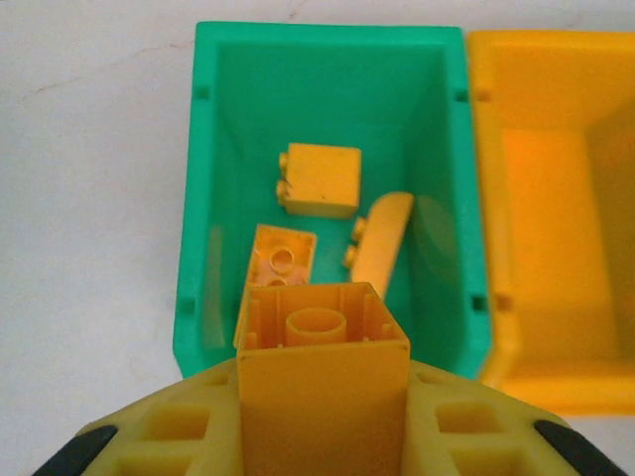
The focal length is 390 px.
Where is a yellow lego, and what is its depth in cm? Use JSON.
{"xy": [322, 377], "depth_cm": 6.8}
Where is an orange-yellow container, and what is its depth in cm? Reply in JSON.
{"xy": [556, 198], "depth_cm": 24.0}
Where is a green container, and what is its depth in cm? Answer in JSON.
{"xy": [198, 208], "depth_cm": 15.4}
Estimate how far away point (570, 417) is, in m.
0.218
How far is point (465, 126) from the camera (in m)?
0.165
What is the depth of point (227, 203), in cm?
18.9
